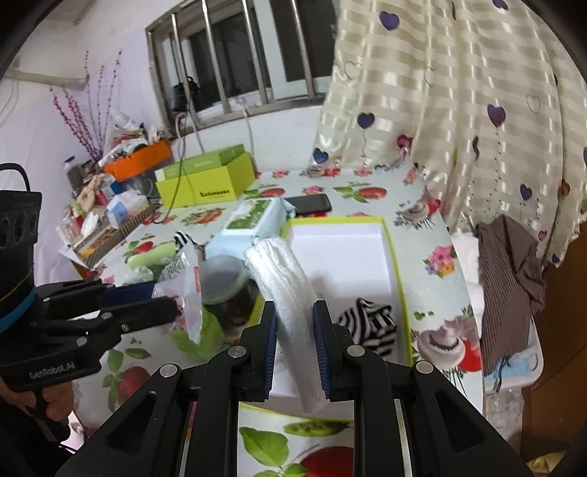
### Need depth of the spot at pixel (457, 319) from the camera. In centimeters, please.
approx. 19.4 cm

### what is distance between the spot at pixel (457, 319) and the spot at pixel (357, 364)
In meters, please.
approx. 0.205 m

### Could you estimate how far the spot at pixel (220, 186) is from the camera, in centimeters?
approx. 54.4 cm

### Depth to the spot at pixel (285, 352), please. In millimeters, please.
approx. 114 mm

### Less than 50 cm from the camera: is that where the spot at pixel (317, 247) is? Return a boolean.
true

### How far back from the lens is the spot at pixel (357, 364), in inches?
approx. 2.8 in

